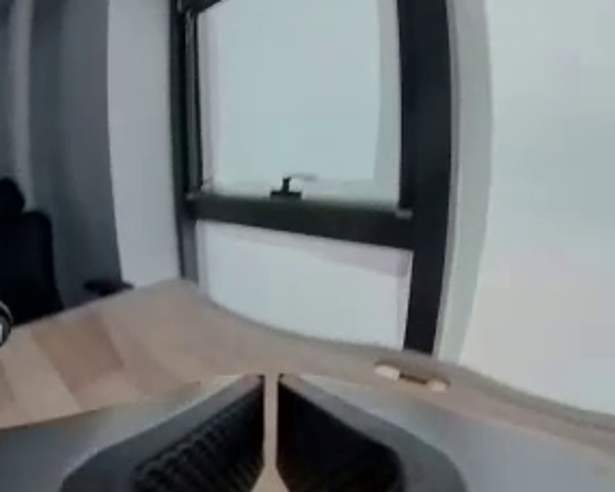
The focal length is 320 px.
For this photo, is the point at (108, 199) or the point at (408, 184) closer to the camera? point at (408, 184)
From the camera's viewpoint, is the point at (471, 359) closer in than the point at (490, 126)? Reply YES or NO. NO
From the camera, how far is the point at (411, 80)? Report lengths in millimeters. 657
